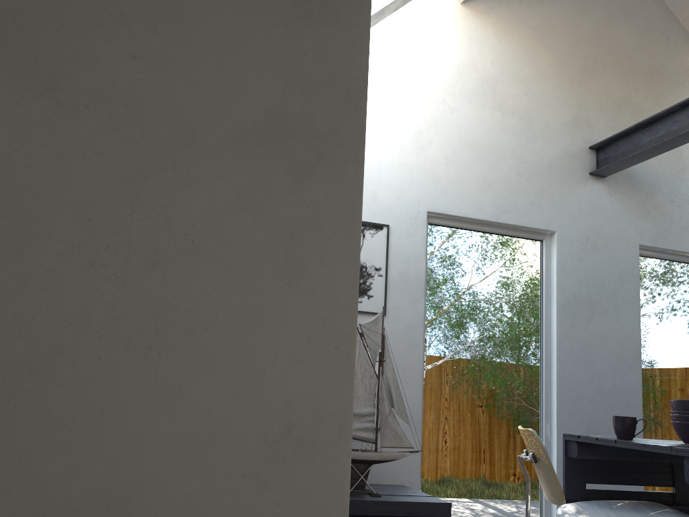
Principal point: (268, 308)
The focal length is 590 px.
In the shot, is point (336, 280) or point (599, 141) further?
point (599, 141)

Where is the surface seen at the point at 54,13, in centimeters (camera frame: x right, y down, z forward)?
(-58, -79, 158)

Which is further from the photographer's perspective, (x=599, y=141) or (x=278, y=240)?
(x=599, y=141)

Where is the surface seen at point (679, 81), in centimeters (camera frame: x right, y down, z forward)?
(313, -174, 449)

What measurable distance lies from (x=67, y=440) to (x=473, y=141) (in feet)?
11.4

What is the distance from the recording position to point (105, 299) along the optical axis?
5.02 feet

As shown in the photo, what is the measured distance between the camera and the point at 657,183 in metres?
4.32

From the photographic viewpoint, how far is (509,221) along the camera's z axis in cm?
397

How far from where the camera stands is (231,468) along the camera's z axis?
1.56m

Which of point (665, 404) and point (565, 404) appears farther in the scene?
point (665, 404)

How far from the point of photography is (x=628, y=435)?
2780mm

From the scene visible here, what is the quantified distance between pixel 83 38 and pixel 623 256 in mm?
3970

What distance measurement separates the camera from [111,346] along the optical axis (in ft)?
4.98

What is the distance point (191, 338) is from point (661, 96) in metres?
4.58

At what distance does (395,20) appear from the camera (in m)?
3.94

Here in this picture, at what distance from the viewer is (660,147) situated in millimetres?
3682

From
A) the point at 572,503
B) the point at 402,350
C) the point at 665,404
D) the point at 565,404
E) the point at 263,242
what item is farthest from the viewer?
the point at 665,404

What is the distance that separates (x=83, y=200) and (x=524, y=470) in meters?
2.34

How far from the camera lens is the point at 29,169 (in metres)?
1.52

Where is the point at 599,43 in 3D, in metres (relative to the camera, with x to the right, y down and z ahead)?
(2.44, -1.96, 4.34)

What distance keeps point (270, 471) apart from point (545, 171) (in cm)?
345

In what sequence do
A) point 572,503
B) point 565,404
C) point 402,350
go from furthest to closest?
point 565,404 → point 402,350 → point 572,503

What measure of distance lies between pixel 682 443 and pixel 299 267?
2330mm
